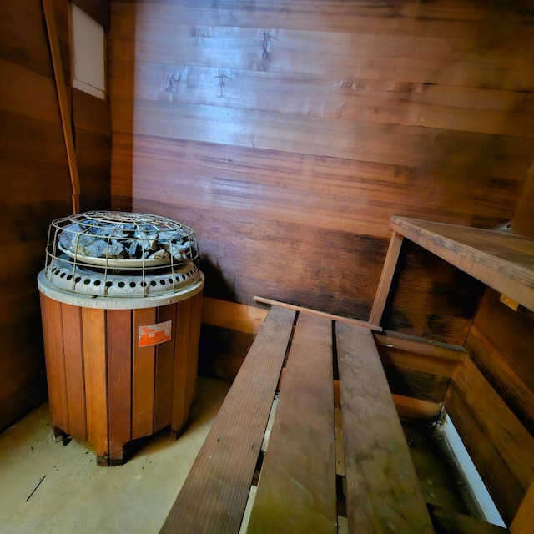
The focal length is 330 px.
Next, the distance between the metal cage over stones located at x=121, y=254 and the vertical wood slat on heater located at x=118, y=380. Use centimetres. ~34.2 cm
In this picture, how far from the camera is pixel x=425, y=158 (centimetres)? ~105.8 cm
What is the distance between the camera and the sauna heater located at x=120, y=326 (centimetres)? ~84.6 cm
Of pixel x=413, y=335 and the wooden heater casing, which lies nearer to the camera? The wooden heater casing
